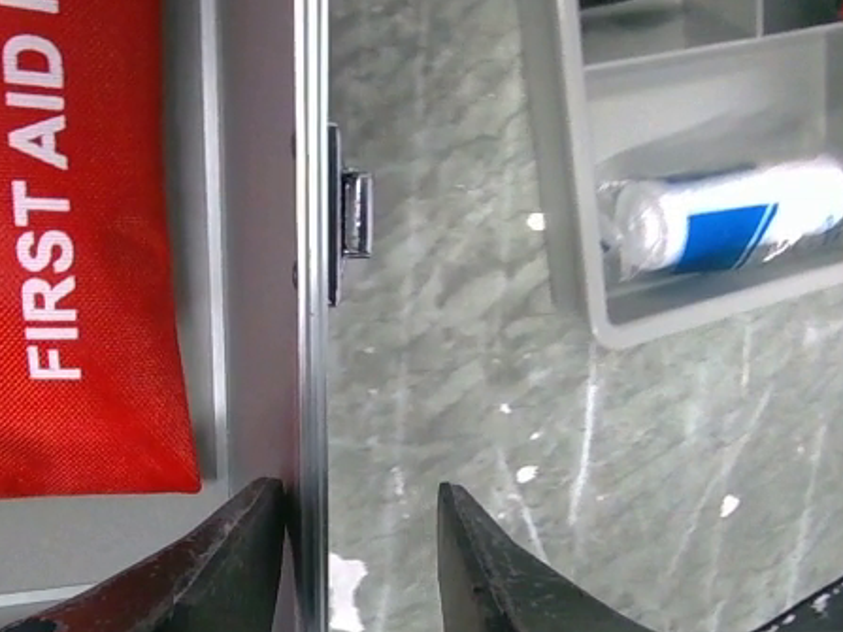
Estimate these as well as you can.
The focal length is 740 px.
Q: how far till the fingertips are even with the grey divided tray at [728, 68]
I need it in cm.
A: About 19.2 cm along the axis.
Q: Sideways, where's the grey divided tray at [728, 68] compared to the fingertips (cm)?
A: Should be 12.2 cm to the right.
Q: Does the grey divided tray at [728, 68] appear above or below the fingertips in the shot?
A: The grey divided tray at [728, 68] appears above the fingertips in the shot.
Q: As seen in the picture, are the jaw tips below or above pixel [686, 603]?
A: In the picture, the jaw tips are above pixel [686, 603].
